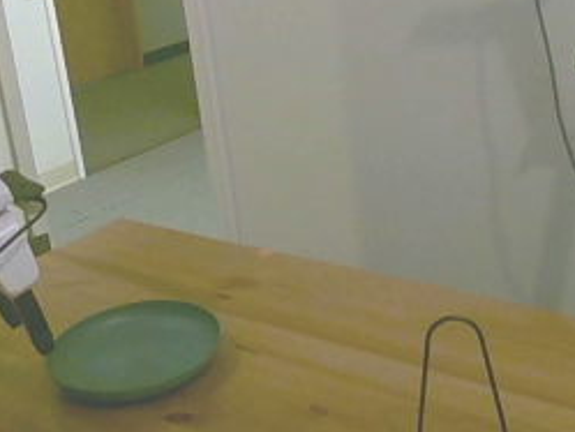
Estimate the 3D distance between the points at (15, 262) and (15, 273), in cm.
1.1
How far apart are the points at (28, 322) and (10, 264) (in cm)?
9.7
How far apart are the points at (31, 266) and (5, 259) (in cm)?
2.6
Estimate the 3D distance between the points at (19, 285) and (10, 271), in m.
0.017
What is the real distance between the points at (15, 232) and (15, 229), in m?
0.002
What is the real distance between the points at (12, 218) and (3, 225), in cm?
1.1
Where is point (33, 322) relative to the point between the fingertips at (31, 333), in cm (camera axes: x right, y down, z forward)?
1.7, -2.6, -5.8
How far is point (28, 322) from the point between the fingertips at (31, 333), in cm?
6.8
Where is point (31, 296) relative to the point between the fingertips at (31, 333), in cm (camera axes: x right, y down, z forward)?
1.7, -5.4, -6.9
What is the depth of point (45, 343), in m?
0.943
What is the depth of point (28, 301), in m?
0.915
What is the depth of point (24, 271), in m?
0.863
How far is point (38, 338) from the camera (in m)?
0.936
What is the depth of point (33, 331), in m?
0.930
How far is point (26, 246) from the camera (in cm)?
86.4
